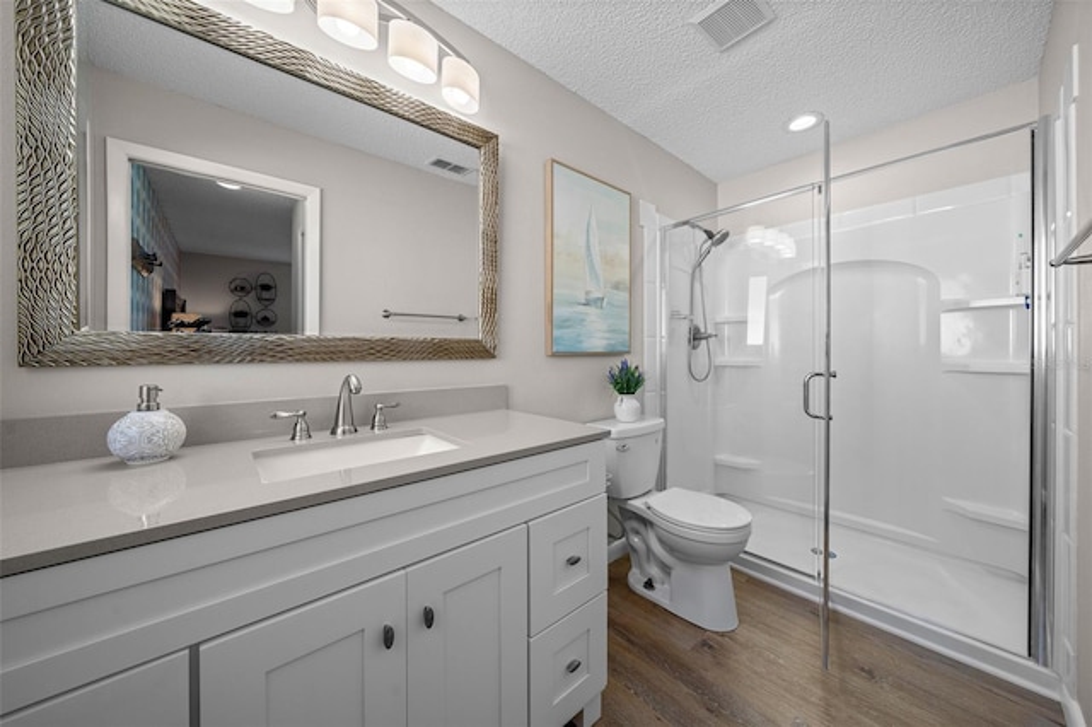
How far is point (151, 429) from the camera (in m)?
0.881
